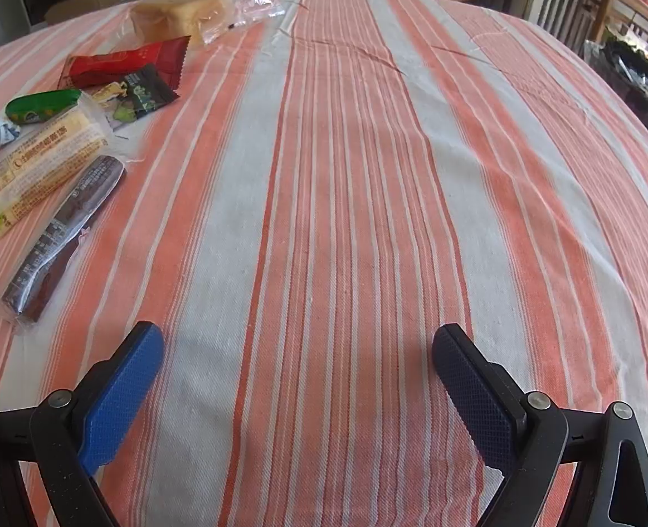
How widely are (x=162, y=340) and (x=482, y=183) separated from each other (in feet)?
0.539

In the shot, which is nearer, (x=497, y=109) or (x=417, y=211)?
(x=417, y=211)

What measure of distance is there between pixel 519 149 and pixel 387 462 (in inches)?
7.42

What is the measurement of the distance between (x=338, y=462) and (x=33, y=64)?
0.495 m

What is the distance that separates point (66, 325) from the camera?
0.110m

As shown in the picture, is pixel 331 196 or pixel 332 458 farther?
pixel 331 196

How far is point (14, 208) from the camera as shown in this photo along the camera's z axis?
128 mm

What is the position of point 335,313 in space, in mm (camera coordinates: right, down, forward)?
(4, 18, 123)

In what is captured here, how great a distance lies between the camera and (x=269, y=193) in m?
0.152

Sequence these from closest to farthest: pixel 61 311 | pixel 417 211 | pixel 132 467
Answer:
1. pixel 132 467
2. pixel 61 311
3. pixel 417 211

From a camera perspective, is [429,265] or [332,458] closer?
[332,458]

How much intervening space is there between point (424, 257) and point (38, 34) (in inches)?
26.56

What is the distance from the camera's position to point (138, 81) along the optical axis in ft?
0.596

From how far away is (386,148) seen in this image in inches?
6.79

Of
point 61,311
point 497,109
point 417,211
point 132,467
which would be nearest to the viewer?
point 132,467

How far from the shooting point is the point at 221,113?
185 millimetres

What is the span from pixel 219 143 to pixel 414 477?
0.580ft

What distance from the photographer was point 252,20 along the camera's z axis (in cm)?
23.4

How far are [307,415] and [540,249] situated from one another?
0.129 metres

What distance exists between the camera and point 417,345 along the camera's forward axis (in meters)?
0.119

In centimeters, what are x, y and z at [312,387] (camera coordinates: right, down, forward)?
(-0.3, 4.2, 10.9)

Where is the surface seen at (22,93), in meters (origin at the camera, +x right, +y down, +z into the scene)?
(-0.305, -0.166, 0.214)

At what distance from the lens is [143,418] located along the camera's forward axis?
3.82 inches
